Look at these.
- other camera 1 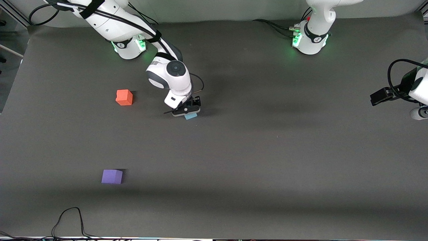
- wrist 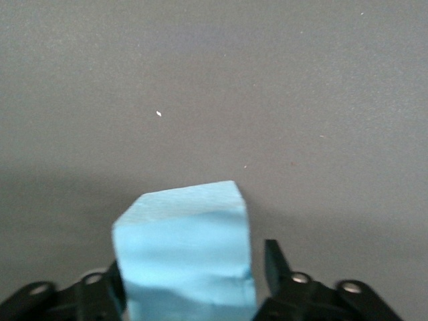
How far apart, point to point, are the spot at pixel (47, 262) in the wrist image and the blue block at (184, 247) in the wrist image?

Somewhere around 4.7 in.

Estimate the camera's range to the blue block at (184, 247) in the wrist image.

Roughly 4.5 in.

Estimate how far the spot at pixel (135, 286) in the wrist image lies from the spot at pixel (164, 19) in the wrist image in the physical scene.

Just about 6.0 in.

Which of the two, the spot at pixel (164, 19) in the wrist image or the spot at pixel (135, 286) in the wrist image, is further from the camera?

The spot at pixel (164, 19) in the wrist image is the farther one.

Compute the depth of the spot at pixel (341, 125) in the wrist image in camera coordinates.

I'd say 6.8 in.

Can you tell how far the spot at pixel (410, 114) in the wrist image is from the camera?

Around 6.9 in.

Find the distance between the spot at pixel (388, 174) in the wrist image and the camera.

7.0 in from the camera.

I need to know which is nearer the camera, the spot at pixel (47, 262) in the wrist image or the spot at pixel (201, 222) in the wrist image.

The nearer one is the spot at pixel (201, 222) in the wrist image.

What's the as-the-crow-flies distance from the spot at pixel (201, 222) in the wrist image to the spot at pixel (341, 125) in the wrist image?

Roughly 4.8 in.

